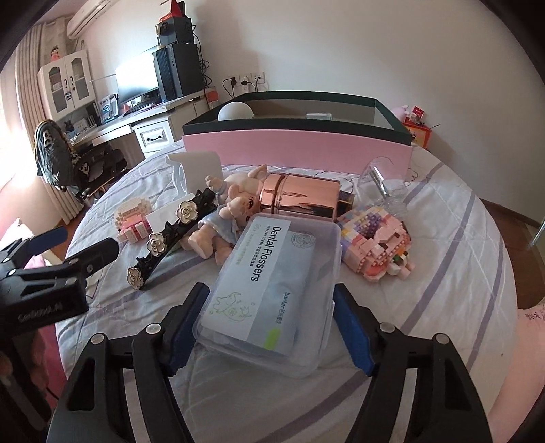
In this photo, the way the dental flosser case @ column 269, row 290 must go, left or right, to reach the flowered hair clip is left.
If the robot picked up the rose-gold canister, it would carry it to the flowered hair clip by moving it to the left in the frame.
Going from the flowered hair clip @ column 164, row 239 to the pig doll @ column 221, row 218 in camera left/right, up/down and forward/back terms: 40 millimetres to the right, 13 millimetres up and 6 millimetres forward.
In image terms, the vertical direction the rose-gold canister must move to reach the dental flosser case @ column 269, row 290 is down.
